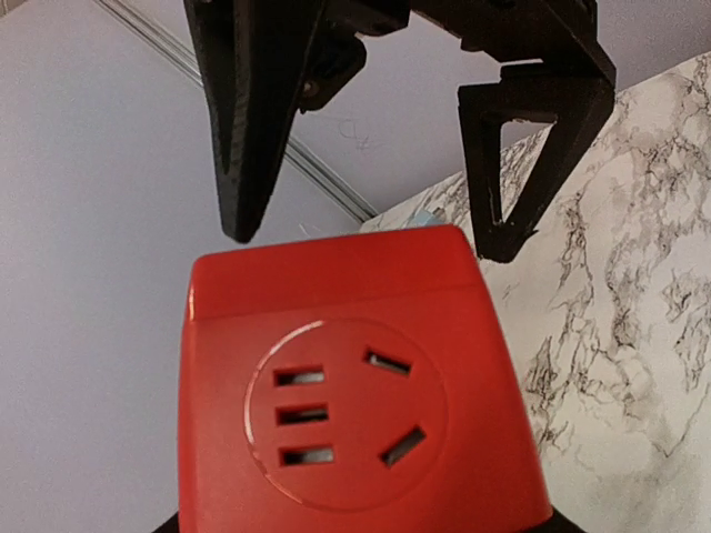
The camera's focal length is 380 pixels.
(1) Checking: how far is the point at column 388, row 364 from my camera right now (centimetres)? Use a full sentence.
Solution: Seen from the camera, the point at column 388, row 364 lies at a depth of 6.3 centimetres.
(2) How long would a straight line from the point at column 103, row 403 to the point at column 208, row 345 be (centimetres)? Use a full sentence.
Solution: The distance of the point at column 103, row 403 from the point at column 208, row 345 is about 58.6 centimetres.
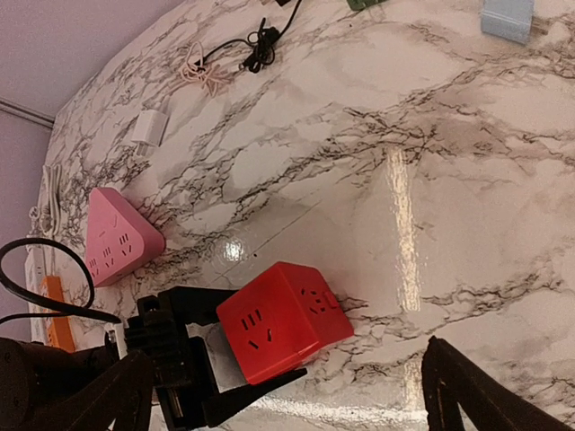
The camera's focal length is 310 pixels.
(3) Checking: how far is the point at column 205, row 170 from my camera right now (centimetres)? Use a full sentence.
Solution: Seen from the camera, the point at column 205, row 170 lies at a depth of 31.5 centimetres.
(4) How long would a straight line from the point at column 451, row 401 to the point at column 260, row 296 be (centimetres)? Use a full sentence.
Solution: The distance of the point at column 451, row 401 from the point at column 260, row 296 is about 12.8 centimetres.
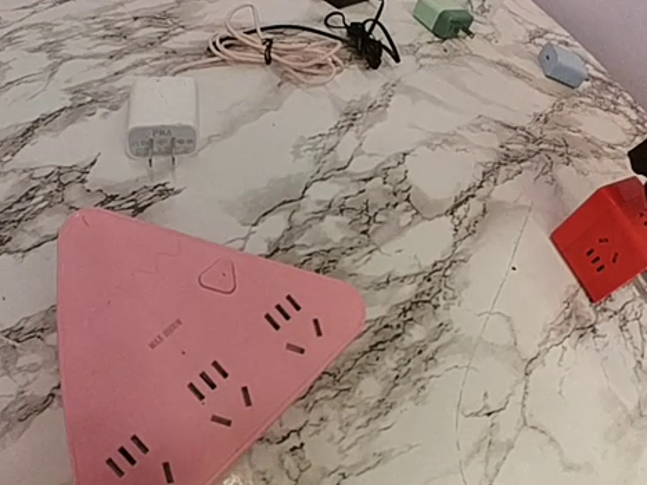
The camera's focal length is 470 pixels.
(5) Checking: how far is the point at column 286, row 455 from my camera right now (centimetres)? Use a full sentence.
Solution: Seen from the camera, the point at column 286, row 455 lies at a depth of 18.9 centimetres.
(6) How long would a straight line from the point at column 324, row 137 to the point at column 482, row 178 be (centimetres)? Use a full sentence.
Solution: The distance of the point at column 324, row 137 from the point at column 482, row 178 is about 11.5 centimetres.
